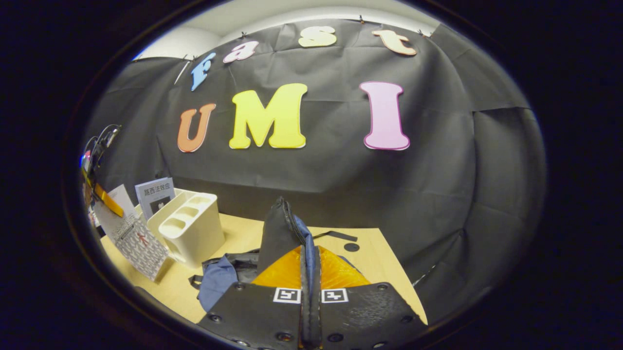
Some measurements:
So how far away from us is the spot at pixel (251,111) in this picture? 58.1 centimeters from the camera.
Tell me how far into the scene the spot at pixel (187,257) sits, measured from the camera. It's roughly 30.0 centimeters from the lens.
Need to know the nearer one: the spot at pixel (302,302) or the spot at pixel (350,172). Going with the spot at pixel (302,302).
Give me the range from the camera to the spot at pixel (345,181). Estimated at 55.7 centimeters.
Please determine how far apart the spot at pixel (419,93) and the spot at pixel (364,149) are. Around 36.4 centimeters, point to point.
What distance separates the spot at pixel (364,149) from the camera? The spot at pixel (364,149) sits about 49.7 centimeters away.
